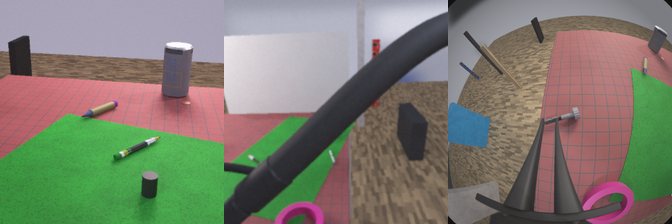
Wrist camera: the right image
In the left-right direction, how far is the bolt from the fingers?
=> Right: 2.3 centimeters
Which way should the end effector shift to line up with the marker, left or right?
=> Right
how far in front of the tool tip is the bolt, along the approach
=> 5.4 centimeters
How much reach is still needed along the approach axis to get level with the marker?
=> 13.2 centimeters
